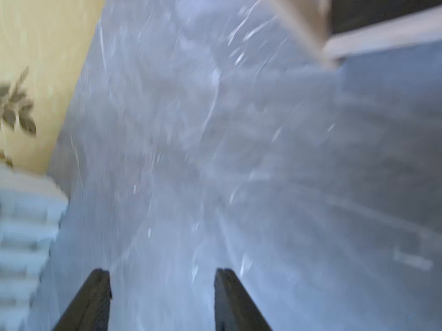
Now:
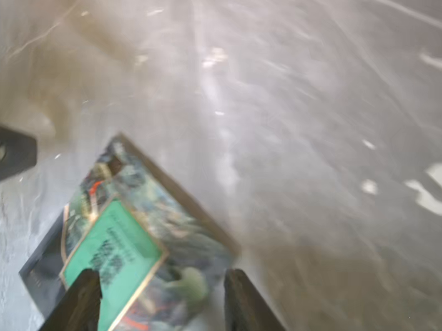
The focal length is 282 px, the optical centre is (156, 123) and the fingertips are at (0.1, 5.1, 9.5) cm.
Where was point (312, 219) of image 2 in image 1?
out of view
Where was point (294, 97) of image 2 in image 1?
[311, 300]
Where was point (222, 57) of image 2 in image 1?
[250, 264]
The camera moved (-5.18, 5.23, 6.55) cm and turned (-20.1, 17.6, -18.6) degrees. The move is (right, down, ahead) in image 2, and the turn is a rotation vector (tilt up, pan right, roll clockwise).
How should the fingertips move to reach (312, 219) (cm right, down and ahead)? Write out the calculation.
Match in image 1: out of view, so can't triangulate
Estimated depth ~ 10.8 cm
Right of the camera ~ 6.0 cm
Down from the camera ~ 3.4 cm
Offset = (right, down, depth) - fingertips = (6.0, 3.4, 10.8) - (0.1, 5.1, 9.5) = (5.9, -1.7, 1.3) cm
Between the fingers? no
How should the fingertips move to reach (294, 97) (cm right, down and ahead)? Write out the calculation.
Match in image 1: (311, 300)
Lens distortion: small
With the camera's turn undone = (311, 300) rotated by (20.1, -17.6, 18.6) degrees = (164, 194)
Disparity in x = 164 - 294 = -130 px
Pixels from centre = 164 - 156 = 8 px
Depth = (focal length * move right - pixels from centre * move ahead) / disparity = (282 * (-5.18) - 8 * 6.55) / (-130) = (-1460.76 - 52.4) / (-130) = -1513.16 / (-130) = 11.6 cm
Right of the camera = (x - centre x) * depth / focal length = (294 - 156) * 11.6 / 282 = 5.7 cm
Down from the camera = (y - centre y) * depth / focal length = (97 - 123) * 11.6 / 282 = -1.1 cm
Offset = (right, down, depth) - fingertips = (5.7, -1.1, 11.6) - (0.1, 5.1, 9.5) = (5.6, -6.2, 2.1) cm
Between the fingers? no
